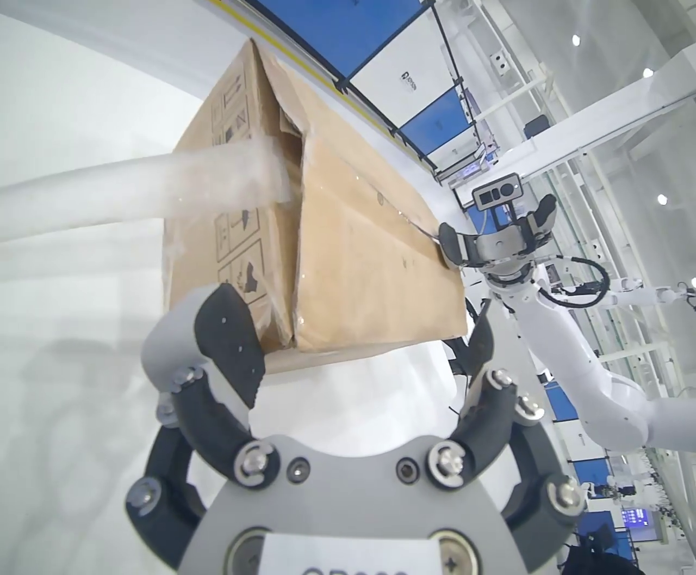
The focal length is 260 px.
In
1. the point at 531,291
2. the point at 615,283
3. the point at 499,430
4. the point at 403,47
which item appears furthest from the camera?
the point at 403,47

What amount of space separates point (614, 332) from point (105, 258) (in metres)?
8.370

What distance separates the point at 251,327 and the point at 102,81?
33.9cm

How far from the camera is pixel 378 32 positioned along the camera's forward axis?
219.5 centimetres

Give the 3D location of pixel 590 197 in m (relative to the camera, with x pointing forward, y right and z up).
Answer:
(5.800, 5.546, 2.129)

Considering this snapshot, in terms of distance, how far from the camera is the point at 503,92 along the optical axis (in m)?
5.485

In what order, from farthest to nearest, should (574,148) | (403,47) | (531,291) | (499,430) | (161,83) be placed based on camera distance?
(574,148), (403,47), (531,291), (161,83), (499,430)

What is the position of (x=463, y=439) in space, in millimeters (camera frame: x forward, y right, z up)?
(66, 28, -39)

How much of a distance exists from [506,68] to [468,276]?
532.5cm

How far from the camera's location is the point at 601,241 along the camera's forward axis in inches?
227.99

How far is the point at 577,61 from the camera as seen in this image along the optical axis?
4740 millimetres

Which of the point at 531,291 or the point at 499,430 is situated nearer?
the point at 499,430

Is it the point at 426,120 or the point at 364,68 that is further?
the point at 426,120

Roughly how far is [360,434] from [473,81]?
7120 mm

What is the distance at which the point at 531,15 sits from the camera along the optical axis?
4816 millimetres

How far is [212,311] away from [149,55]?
1571 mm

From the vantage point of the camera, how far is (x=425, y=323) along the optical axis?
24.6 centimetres

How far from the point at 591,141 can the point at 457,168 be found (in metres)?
2.614

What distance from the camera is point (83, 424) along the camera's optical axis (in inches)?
6.39

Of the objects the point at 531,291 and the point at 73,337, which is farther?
the point at 531,291

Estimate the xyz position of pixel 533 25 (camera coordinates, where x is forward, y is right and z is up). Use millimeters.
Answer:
(4893, 3780, 5552)

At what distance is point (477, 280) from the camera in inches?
112.50

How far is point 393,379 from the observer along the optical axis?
1.522 ft
